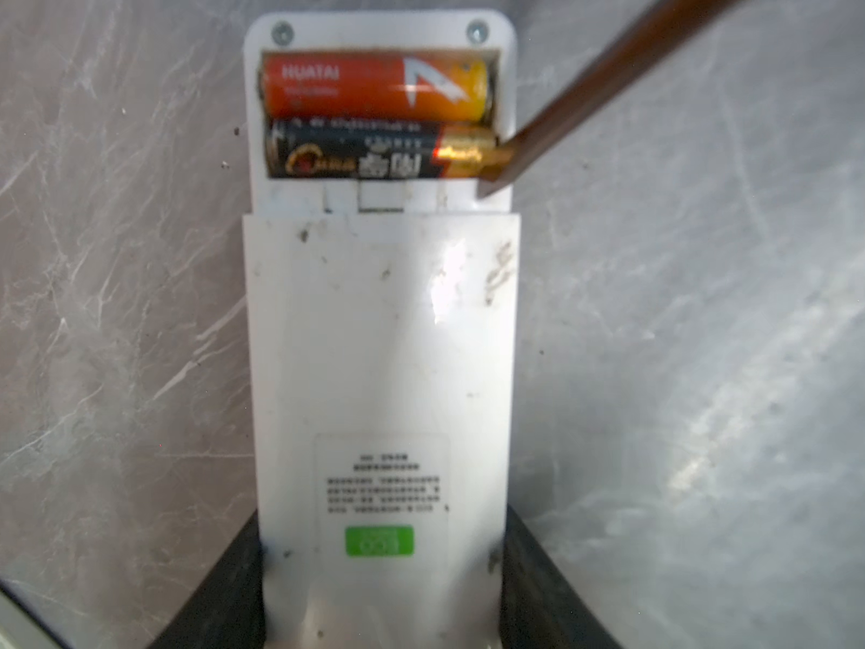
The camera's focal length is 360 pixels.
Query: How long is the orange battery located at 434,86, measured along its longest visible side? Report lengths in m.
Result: 0.044
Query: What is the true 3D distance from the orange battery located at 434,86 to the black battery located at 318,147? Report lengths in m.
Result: 0.025
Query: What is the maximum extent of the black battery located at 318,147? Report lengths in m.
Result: 0.045
